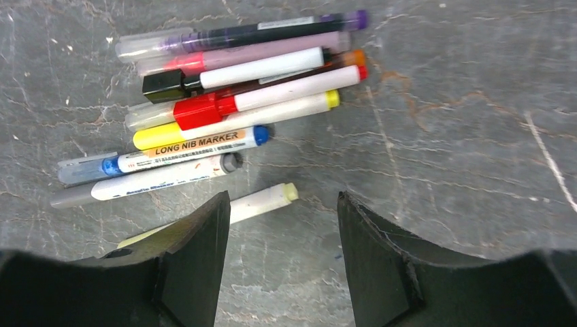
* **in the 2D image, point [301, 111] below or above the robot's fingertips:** above
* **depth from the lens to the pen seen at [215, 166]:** 0.17 m
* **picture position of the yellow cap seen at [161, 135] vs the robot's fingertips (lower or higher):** higher
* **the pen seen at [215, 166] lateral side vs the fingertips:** left
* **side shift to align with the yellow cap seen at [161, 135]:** 0.07 m left
